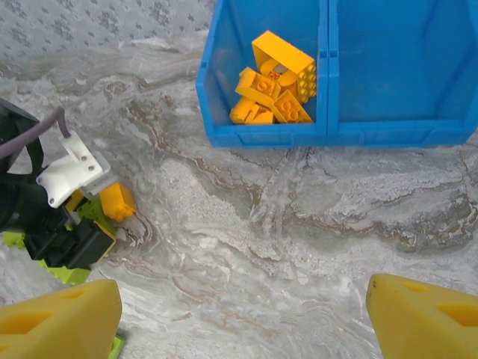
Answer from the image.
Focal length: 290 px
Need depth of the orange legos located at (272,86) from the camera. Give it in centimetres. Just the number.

40

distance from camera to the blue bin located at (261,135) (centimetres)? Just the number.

37

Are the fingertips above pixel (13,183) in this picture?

no

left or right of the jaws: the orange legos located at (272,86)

right

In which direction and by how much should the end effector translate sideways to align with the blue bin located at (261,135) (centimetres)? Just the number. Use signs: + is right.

3

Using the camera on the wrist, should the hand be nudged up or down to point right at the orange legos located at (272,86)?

up

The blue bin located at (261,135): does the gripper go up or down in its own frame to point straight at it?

down

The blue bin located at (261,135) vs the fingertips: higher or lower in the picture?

higher

